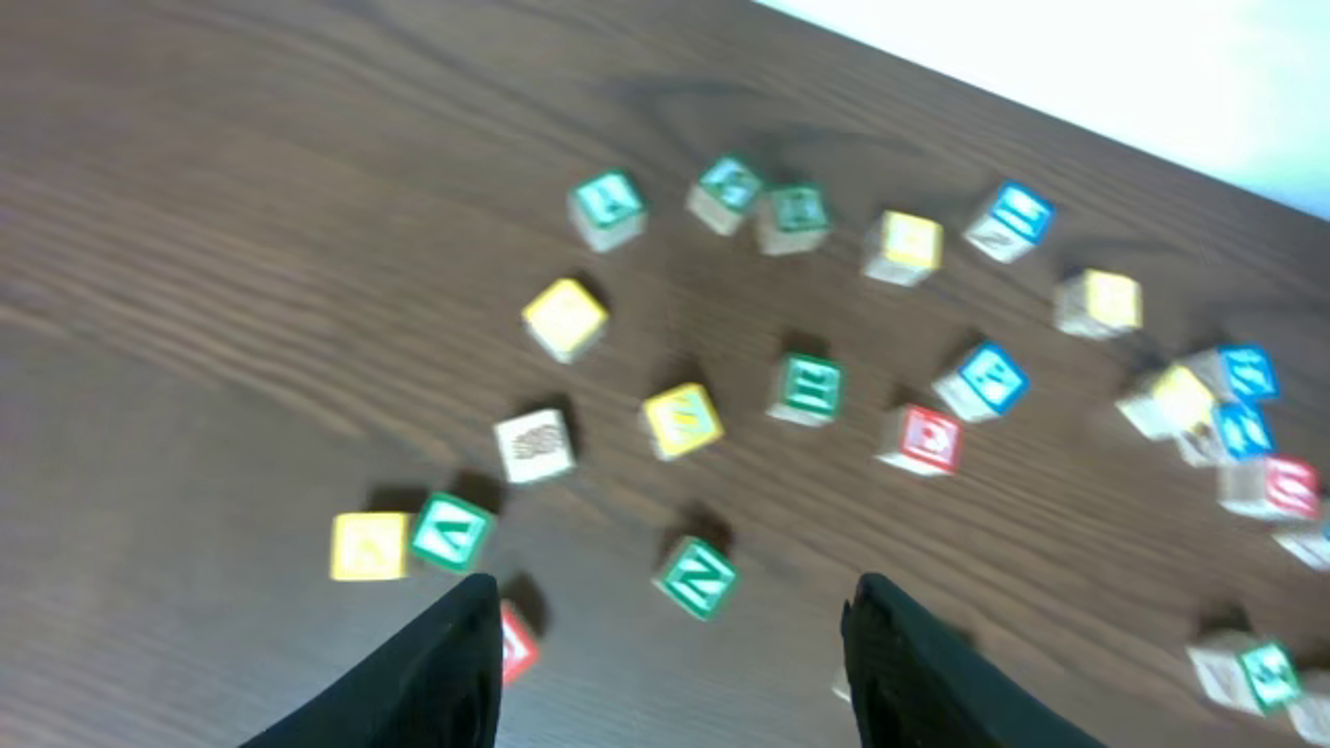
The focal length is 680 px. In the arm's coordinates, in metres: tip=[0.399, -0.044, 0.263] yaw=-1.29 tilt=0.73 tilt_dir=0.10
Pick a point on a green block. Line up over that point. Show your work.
Green block: pixel (699, 578)
Where the gripper would land: (586, 568)
Error right in the image ≈ 0.053 m
Error up in the image ≈ -0.004 m
Image right, in the arm's axes = (cos(yaw), sin(yaw)) = (cos(-1.29), sin(-1.29)) = (0.277, -0.961)
Image up, in the arm's axes = (-sin(yaw), cos(yaw)) = (0.961, 0.277)
Move = error right · image right + error up · image up = 0.053 · (0.277, -0.961) + (-0.004) · (0.961, 0.277) = (0.011, -0.052) m
Target = tip + move = (0.399, -0.044) + (0.011, -0.052) = (0.410, -0.096) m
Distance to move = √(0.011² + (-0.052)²) = 0.053 m
Lined up to begin with (within 0.02 m)? 0.053 ≥ 0.02, so no
